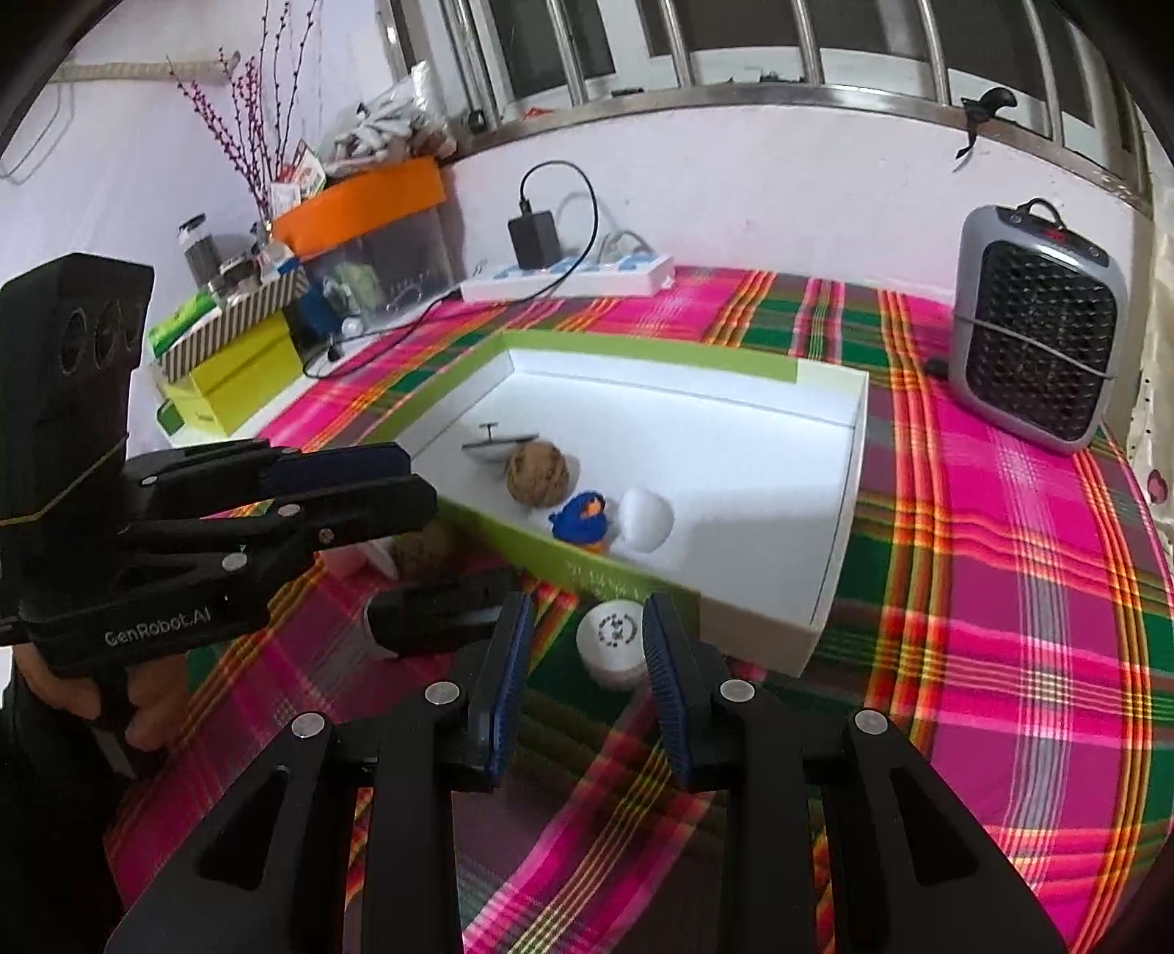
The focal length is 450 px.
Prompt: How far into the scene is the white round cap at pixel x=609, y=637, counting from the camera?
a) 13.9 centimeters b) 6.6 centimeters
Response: a

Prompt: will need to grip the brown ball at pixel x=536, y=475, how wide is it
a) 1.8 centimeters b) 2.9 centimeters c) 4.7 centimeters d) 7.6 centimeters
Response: b

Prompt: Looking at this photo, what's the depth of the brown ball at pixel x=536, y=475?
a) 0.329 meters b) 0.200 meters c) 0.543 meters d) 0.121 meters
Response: b

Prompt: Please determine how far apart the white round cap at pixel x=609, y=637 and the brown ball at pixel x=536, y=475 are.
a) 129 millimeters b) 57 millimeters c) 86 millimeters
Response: c

